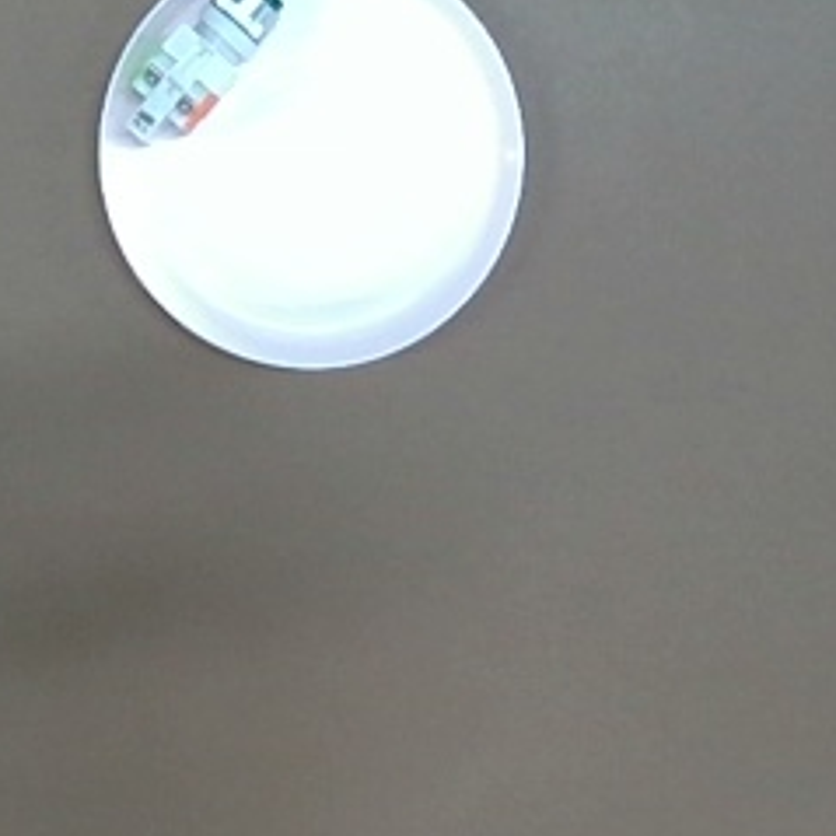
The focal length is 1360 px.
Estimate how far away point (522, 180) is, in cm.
60.9
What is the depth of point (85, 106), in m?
0.595
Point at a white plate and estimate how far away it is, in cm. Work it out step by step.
Position in the image: (327, 222)
Edges: (160, 3), (460, 302)
Apparent span = √((460 - 160)² + (302 - 3)²) = 424 px
Physical span ≈ 18.2 cm
Distance = focal length · physical span / apparent span = 1360 · 18.2 / 424 = 58.4 cm
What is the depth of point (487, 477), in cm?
63.6
